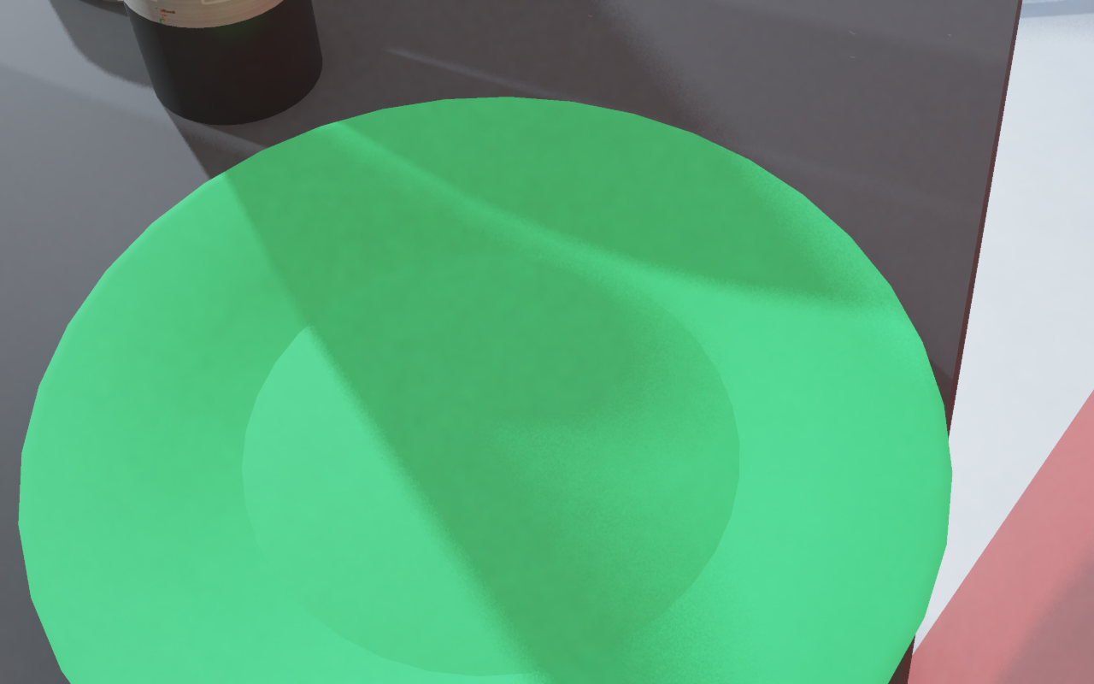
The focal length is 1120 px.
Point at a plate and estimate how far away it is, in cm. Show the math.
Location: (487, 421)
Endpoints: (38, 390), (938, 390)
Span in the image = 938 - 38 = 900 px
Physical span ≈ 23.1 cm
Distance = focal length * physical span / span in the image = 1120 * 23.1 / 900 = 28.7 cm
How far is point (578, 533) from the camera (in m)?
0.284
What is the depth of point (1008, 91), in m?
1.321
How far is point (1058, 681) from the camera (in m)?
0.522
